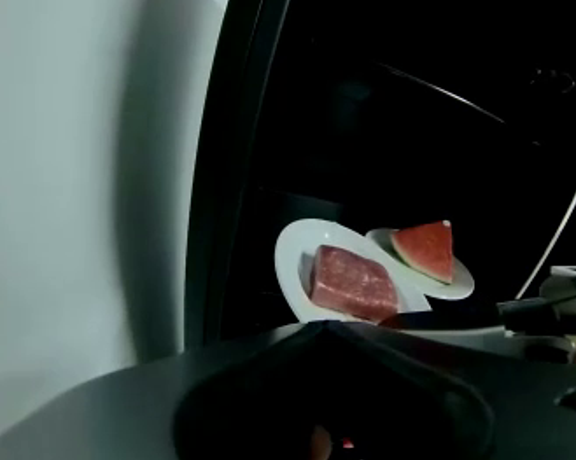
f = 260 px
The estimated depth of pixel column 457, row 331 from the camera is 0.120 m.
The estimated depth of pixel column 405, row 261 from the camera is 0.311 m.
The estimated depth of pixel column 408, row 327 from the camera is 0.145 m.
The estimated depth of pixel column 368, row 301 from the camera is 0.186 m.
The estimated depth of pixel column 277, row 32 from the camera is 0.127 m.
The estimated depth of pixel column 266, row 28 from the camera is 0.126 m.
